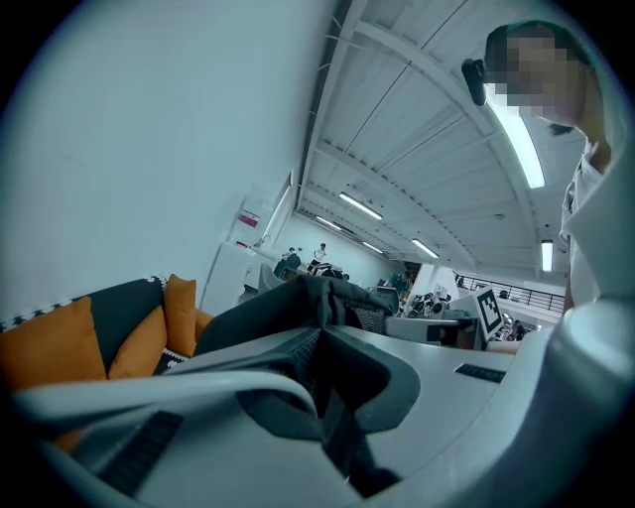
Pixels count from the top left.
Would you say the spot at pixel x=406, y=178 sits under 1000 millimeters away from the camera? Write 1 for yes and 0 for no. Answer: 0
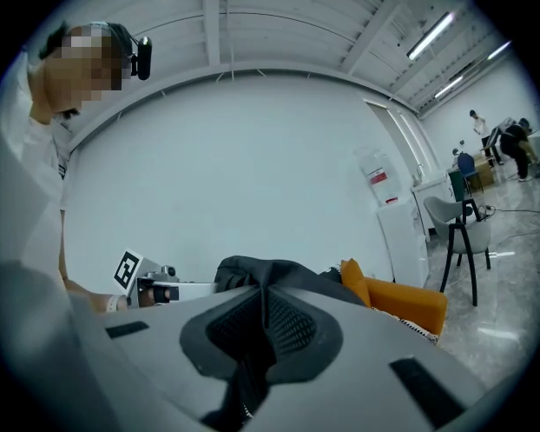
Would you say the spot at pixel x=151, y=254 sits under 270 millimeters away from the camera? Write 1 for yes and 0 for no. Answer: 0
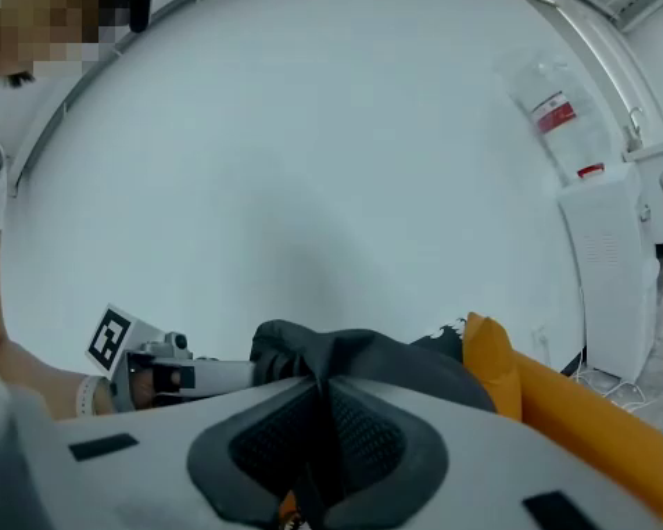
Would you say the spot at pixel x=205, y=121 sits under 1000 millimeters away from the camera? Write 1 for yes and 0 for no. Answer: 1
